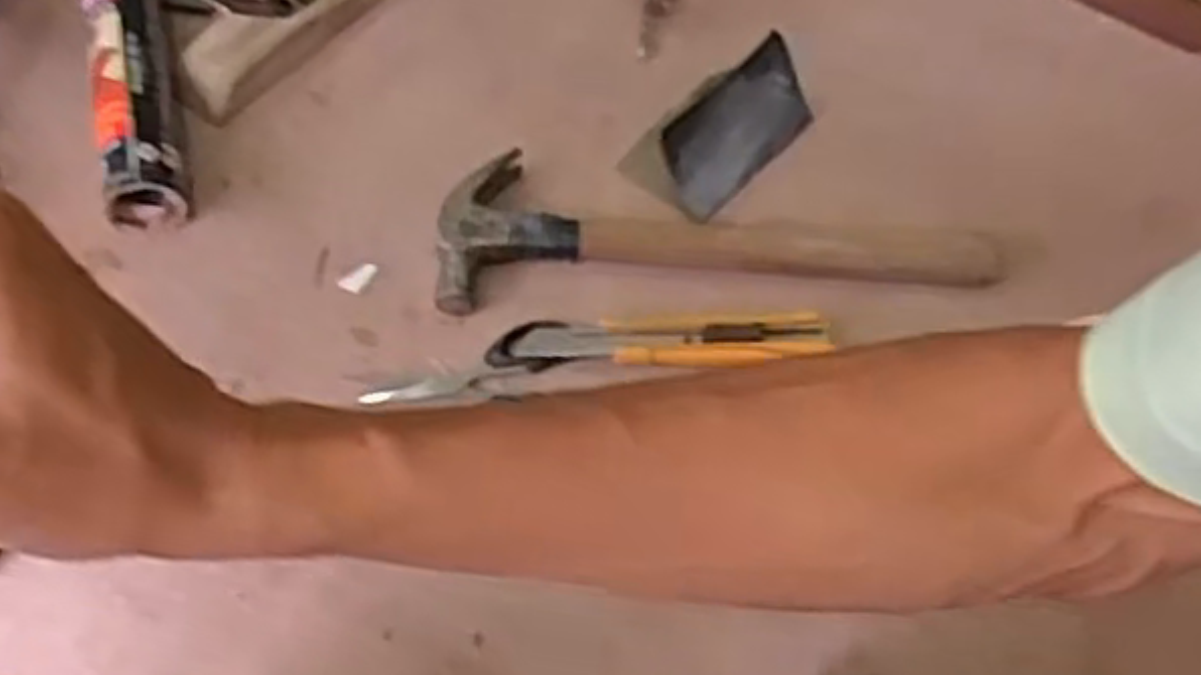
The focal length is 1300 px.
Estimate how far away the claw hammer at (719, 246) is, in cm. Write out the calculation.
Edge pixels: (435, 274), (999, 246)
Real size across the view ≈ 33.8 cm
Size in pixels = √((999 - 435)² + (274 - 246)²) = 565 px
Distance = focal length × real size / size in pixels = 1300 × 33.8 / 565 = 77.8 cm
